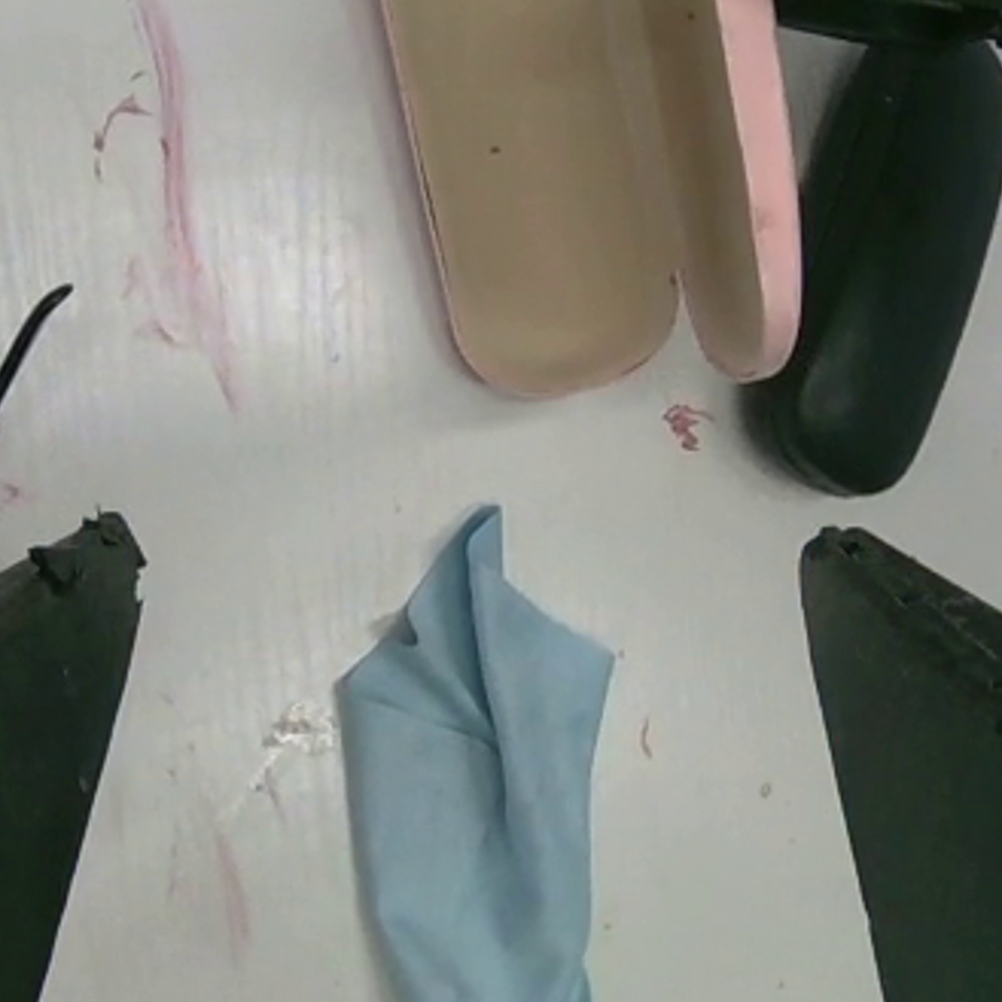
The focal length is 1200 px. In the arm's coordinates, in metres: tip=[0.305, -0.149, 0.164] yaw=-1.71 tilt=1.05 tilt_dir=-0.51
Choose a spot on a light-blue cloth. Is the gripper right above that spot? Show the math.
Light-blue cloth: at (473, 708)
Going straight down, the gripper lands at: (154, 524)
Offset right in the image ≈ 0.081 m
Offset up in the image ≈ -0.049 m
Image right, in the arm's axes = (cos(yaw), sin(yaw)) = (cos(-1.71), sin(-1.71)) = (-0.139, -0.990)
Image up, in the arm's axes = (-sin(yaw), cos(yaw)) = (0.990, -0.139)
Move = offset right × image right + offset up × image up = 0.081 × (-0.139, -0.990) + (-0.049) × (0.990, -0.139) = (-0.060, -0.073) m
Goal = tip + move = (0.305, -0.149) + (-0.060, -0.073) = (0.245, -0.222) m
Distance to move = √((-0.060)² + (-0.073)²) = 0.094 m
Lined up (within 0.02 m)? 0.094 ≥ 0.02, so no
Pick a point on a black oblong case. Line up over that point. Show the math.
Black oblong case: at (915, 144)
Going straight down, the gripper lands at: (154, 524)
Offset right in the image ≈ 0.214 m
Offset up in the image ≈ 0.111 m
Image right, in the arm's axes = (cos(yaw), sin(yaw)) = (cos(-1.71), sin(-1.71)) = (-0.139, -0.990)
Image up, in the arm's axes = (-sin(yaw), cos(yaw)) = (0.990, -0.139)
Move = offset right × image right + offset up × image up = 0.214 × (-0.139, -0.990) + 0.111 × (0.990, -0.139) = (0.080, -0.227) m
Goal = tip + move = (0.305, -0.149) + (0.080, -0.227) = (0.385, -0.376) m
Distance to move = √(0.080² + (-0.227)²) = 0.241 m
Lined up already (within 0.02 m)? 0.241 ≥ 0.02, so no
